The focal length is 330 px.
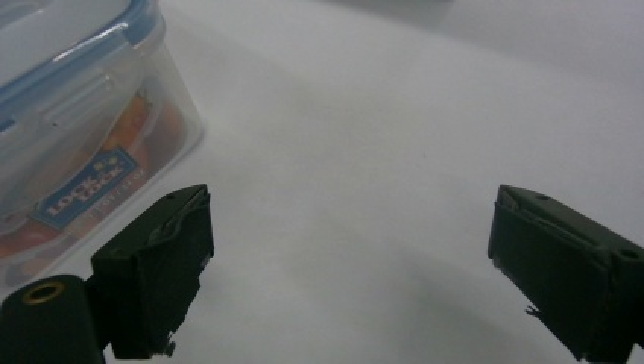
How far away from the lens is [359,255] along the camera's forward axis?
13.3cm

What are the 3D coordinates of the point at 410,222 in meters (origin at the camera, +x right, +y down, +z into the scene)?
(0.038, 0.017, 0.139)

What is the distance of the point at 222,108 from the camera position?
0.171 metres

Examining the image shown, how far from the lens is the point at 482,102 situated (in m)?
0.167

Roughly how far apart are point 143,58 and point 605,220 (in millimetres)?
187

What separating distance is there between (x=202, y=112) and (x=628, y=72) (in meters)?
0.222

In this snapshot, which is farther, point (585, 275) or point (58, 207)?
point (58, 207)

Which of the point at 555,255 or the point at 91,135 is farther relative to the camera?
the point at 91,135

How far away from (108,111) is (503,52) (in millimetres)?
193

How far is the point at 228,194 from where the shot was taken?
148 millimetres

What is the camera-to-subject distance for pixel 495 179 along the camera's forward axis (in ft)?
0.479

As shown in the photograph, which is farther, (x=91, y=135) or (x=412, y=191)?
(x=412, y=191)

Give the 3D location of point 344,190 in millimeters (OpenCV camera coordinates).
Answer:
(10, 4, 147)

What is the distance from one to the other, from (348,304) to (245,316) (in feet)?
0.128

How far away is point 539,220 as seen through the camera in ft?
0.235

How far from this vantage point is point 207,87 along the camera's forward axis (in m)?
0.179

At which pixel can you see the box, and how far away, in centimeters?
(84, 114), 10.1 centimeters

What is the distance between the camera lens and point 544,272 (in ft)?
0.233
